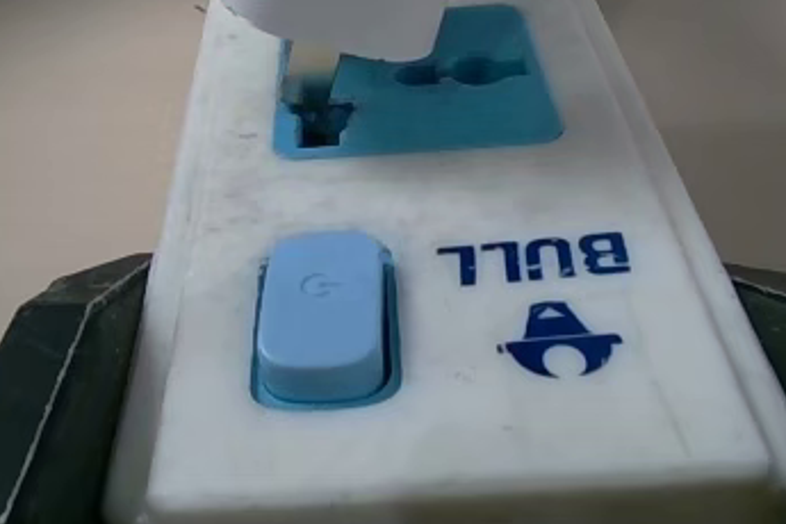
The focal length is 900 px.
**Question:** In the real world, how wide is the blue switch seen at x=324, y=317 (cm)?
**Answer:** 1.0

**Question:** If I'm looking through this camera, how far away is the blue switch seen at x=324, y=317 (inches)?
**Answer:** 2.8

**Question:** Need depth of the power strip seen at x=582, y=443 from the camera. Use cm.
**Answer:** 6.5

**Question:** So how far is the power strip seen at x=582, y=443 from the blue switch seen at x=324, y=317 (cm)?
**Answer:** 2.1

